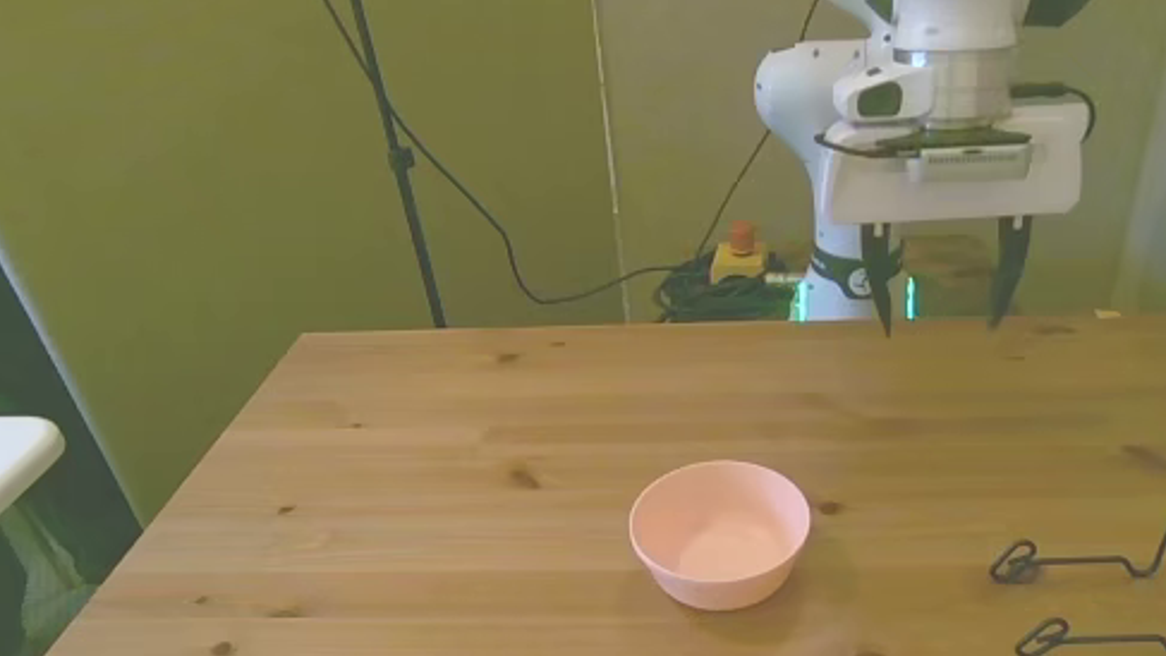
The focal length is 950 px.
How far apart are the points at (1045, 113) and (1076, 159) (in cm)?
4.2
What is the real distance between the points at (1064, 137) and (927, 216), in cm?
11.1
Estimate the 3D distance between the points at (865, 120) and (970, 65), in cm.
7.9
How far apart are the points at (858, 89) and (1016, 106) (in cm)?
12.1
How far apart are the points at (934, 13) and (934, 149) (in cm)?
9.7
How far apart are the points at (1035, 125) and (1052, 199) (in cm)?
5.8
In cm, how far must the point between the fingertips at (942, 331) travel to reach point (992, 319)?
4.1
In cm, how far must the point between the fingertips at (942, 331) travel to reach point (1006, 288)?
6.1
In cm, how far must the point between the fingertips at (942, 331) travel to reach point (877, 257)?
8.9
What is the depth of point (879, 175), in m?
0.705
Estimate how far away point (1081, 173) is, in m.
0.704
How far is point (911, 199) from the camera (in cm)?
71.2
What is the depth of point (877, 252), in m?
0.737
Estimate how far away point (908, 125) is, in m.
0.681
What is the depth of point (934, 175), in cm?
70.5
